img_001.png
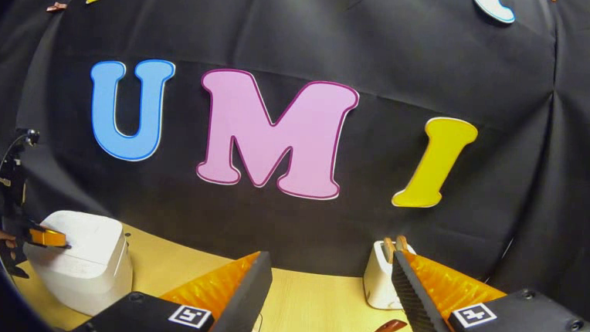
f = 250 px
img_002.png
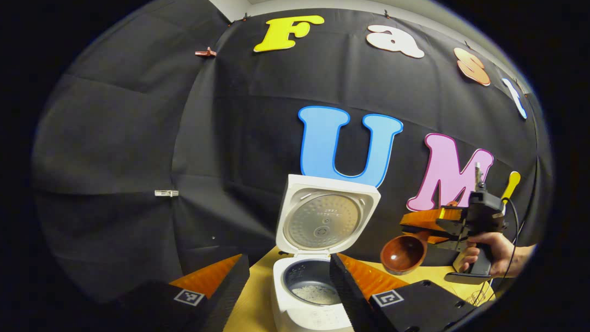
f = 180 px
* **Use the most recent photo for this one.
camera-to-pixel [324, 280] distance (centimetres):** 42.2
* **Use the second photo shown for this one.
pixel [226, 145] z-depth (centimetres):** 66.4
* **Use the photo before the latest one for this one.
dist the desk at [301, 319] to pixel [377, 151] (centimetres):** 51.6
